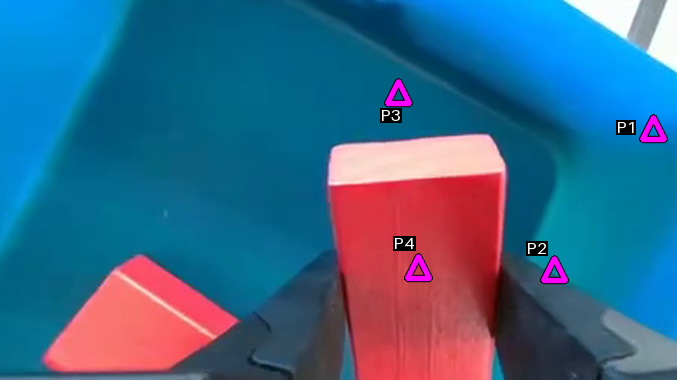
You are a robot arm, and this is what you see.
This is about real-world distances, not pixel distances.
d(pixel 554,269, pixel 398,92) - 91 mm
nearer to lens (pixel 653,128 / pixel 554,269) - pixel 653,128
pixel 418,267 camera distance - 89 mm
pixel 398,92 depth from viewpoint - 179 mm
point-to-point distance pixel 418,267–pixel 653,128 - 115 mm
